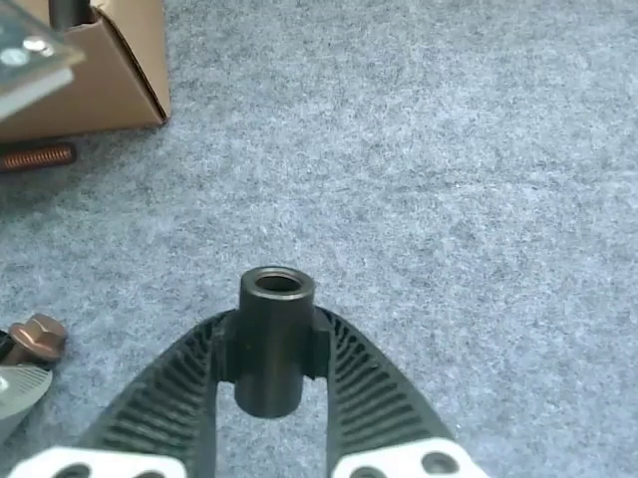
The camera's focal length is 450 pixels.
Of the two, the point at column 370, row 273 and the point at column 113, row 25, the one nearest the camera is the point at column 113, row 25.
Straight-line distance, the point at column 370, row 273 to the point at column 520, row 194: 0.074m.
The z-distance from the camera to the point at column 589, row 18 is 0.224m.
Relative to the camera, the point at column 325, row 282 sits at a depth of 0.181m.
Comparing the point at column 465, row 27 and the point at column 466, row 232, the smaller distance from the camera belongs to the point at column 466, row 232.
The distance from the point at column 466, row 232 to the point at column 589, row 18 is 0.134m.
